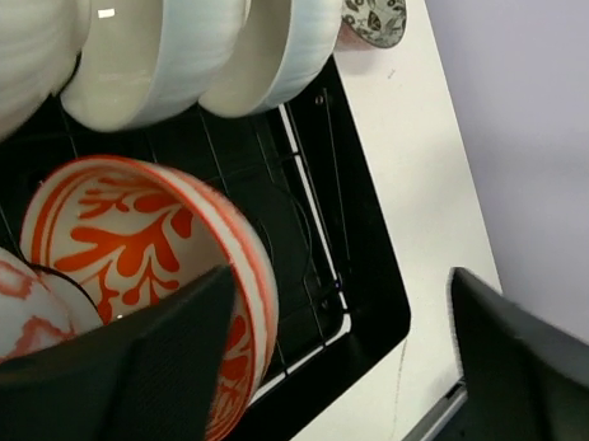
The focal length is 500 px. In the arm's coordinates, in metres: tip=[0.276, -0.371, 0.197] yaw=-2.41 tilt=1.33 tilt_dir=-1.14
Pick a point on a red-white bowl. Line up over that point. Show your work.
Red-white bowl: pixel (129, 226)
Going straight down, the gripper lands at: (259, 288)
Offset right in the image ≈ -0.020 m
Offset up in the image ≈ 0.030 m
Image right, in the arm's axes = (cos(yaw), sin(yaw)) = (cos(-2.41), sin(-2.41)) = (-0.744, -0.668)
Image up, in the arm's axes = (-sin(yaw), cos(yaw)) = (0.668, -0.744)
Move = offset right × image right + offset up × image up = -0.020 × (-0.744, -0.668) + 0.030 × (0.668, -0.744) = (0.035, -0.009) m
Goal = tip + move = (0.276, -0.371) + (0.035, -0.009) = (0.311, -0.380) m
Distance to move = √(0.035² + (-0.009)²) = 0.036 m
Lined up already (within 0.02 m)? 0.036 ≥ 0.02, so no
